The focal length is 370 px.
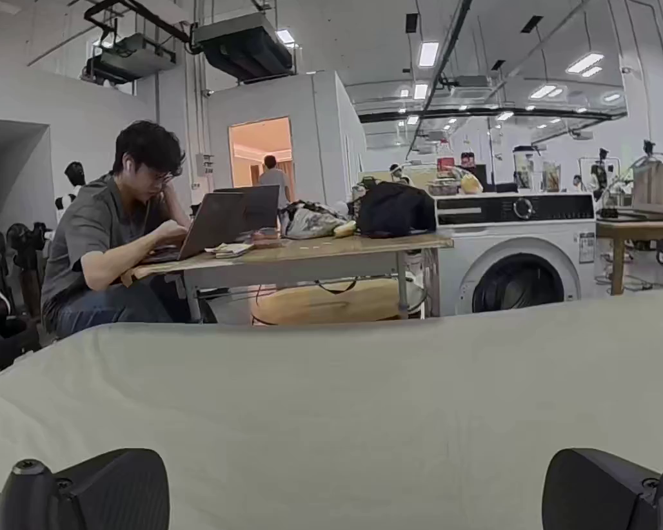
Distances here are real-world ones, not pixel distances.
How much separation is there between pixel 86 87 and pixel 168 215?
15.106ft

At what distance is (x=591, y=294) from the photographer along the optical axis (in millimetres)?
1098

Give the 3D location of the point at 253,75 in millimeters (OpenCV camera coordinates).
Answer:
(-1309, -3144, 5509)

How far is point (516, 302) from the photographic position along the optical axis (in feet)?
3.90

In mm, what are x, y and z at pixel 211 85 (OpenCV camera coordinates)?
(-2171, -3212, 5885)

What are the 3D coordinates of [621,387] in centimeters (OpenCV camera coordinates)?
(41.9, 17.5, 40.3)

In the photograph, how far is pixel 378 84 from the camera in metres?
7.02

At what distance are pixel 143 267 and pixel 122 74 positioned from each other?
5.57 meters

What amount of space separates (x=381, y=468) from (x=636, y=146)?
22.947 feet

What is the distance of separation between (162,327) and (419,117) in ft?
23.66

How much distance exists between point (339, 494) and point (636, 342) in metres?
0.61

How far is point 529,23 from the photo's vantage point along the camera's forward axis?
19.318ft

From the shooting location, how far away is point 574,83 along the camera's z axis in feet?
19.60

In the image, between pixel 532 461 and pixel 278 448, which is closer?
pixel 532 461

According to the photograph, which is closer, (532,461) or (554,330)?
(532,461)

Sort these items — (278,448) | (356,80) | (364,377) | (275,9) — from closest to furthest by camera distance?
(278,448)
(364,377)
(275,9)
(356,80)

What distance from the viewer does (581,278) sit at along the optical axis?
1.09 metres

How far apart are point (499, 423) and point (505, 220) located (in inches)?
33.49

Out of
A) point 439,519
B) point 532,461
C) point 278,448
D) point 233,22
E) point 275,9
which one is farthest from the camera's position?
point 275,9

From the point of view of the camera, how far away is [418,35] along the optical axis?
6097 mm

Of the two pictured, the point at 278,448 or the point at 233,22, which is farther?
the point at 233,22

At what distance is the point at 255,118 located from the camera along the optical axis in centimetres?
579.6

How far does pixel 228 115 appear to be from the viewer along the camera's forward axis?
19.033ft
